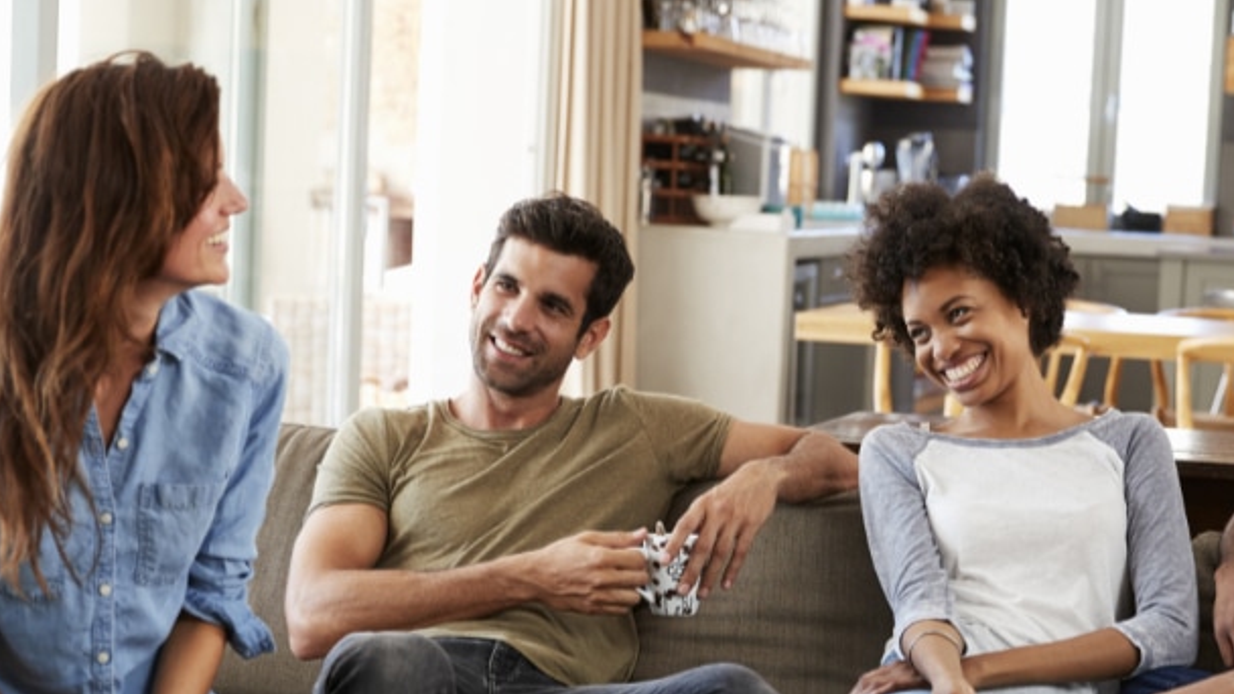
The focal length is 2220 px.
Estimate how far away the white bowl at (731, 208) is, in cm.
693.4
